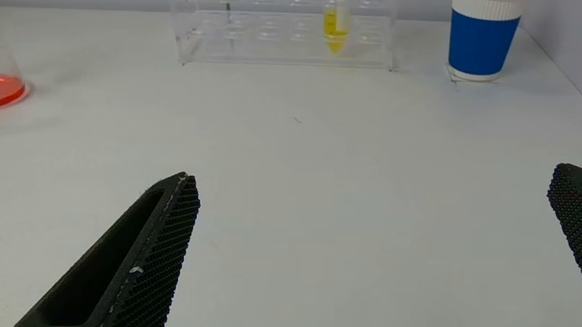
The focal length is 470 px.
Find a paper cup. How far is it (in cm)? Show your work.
Pixel: (486, 14)
Opposite edges: (451, 26), (514, 31)
Span in pixels = sqrt((514 - 451)**2 + (31 - 26)**2) = 63 px
True span ~ 6.3 cm
Distance from the camera = focal length * true span / span in pixels = 470 * 6.3 / 63 = 47.0 cm
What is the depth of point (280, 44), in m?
0.524
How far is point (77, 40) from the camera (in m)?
0.561
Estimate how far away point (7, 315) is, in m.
0.253
